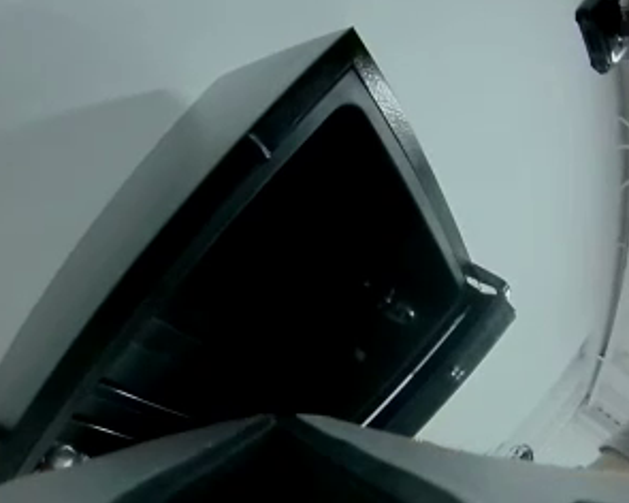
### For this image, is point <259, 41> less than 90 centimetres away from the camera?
yes

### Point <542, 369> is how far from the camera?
about 211.3 centimetres

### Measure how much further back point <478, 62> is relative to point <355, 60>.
about 59.1 centimetres

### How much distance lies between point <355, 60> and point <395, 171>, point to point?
about 9.7 centimetres

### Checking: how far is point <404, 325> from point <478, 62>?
about 80.7 centimetres

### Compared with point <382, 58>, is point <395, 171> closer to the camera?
yes

